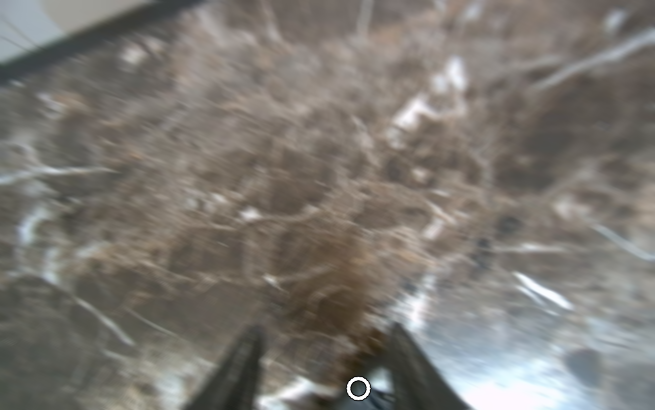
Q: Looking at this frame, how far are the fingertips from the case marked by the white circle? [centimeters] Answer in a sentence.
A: Measured from the fingertips, the case marked by the white circle is 4.1cm away.
